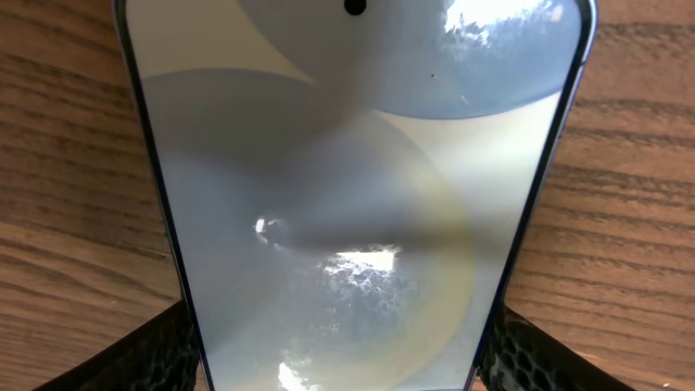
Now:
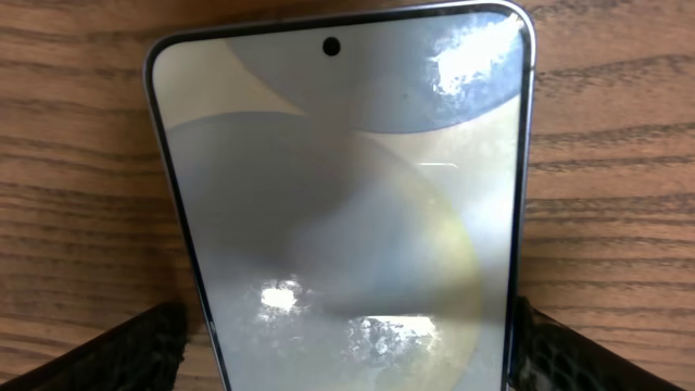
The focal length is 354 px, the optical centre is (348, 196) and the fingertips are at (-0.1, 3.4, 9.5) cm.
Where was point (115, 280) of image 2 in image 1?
[118, 191]
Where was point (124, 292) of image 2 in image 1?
[128, 206]
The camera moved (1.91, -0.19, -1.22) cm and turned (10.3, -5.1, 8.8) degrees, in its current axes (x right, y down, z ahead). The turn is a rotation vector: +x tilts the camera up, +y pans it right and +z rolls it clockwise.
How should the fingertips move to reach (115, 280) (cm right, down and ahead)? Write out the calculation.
Match in image 1: (118, 191)
Lens distortion: small
Without the rotation = (118, 191) rotated by (-10.3, 5.1, -8.8) degrees = (163, 286)
Parallax in x = 163 - 115 = 48 px
Pixels from centre = 163 - 348 = -185 px
Depth = (focal length * move right - pixels from centre * move ahead) / parallax = (354 * 1.91 - (-185) * (-1.22)) / 48 = (676.14 - 225.7) / 48 = 450.44 / 48 = 9.4 cm
Right of the camera = (x - centre x) * depth / focal length = (115 - 348) * 9.4 / 354 = -6.2 cm
Down from the camera = (y - centre y) * depth / focal length = (280 - 196) * 9.4 / 354 = 2.2 cm
Offset = (right, down, depth) - fingertips = (-6.2, 2.2, 9.4) - (-0.1, 3.4, 9.5) = (-6.1, -1.2, -0.1) cm
Between the fingers? no
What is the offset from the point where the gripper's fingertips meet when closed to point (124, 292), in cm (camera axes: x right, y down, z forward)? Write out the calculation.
Match in image 1: (128, 206)
Lens distortion: small
Without the rotation = (128, 206) rotated by (-10.3, 5.1, -8.8) degrees = (173, 299)
Parallax in x = 173 - 124 = 49 px
Pixels from centre = 173 - 348 = -175 px
Depth = (focal length * move right - pixels from centre * move ahead) / parallax = (354 * 1.91 - (-175) * (-1.22)) / 49 = (676.14 - 213.5) / 49 = 462.64 / 49 = 9.4 cm
Right of the camera = (x - centre x) * depth / focal length = (124 - 348) * 9.4 / 354 = -5.9 cm
Down from the camera = (y - centre y) * depth / focal length = (292 - 196) * 9.4 / 354 = 2.5 cm
Offset = (right, down, depth) - fingertips = (-5.9, 2.5, 9.4) - (-0.1, 3.4, 9.5) = (-5.8, -0.9, -0.1) cm
Between the fingers? no
